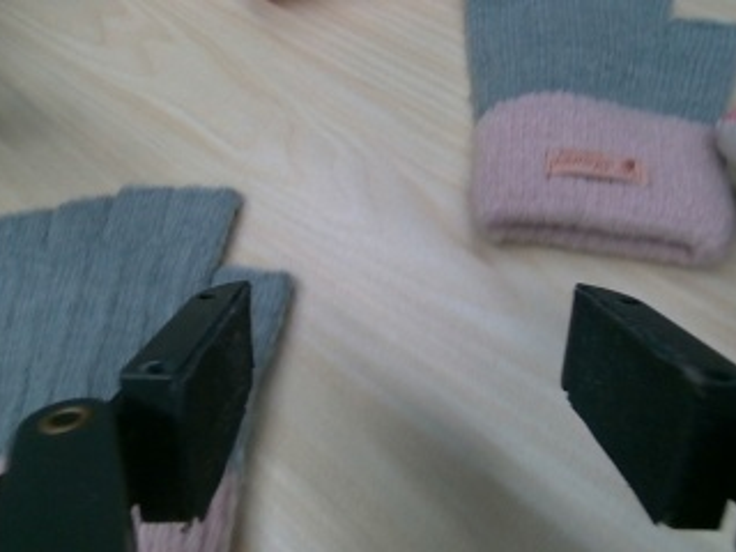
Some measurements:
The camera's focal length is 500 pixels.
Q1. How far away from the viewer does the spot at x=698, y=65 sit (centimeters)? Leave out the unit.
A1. 19.2

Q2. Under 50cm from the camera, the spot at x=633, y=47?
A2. Yes

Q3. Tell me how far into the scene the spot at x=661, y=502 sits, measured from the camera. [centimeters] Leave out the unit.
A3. 7.2

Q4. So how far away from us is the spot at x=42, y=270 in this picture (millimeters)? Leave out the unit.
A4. 175

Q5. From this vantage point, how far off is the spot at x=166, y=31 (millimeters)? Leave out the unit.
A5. 246

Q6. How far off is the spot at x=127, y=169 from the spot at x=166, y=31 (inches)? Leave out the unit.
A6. 3.4

